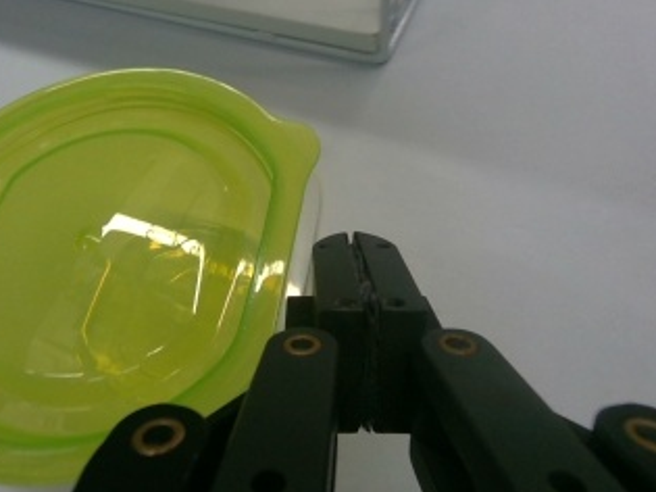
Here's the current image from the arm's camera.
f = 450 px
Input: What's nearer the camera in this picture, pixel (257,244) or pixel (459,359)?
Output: pixel (459,359)
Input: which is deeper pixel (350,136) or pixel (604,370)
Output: pixel (350,136)
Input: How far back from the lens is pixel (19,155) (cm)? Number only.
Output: 18.3
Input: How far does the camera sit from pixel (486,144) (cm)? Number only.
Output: 18.2
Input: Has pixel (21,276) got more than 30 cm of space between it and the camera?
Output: no
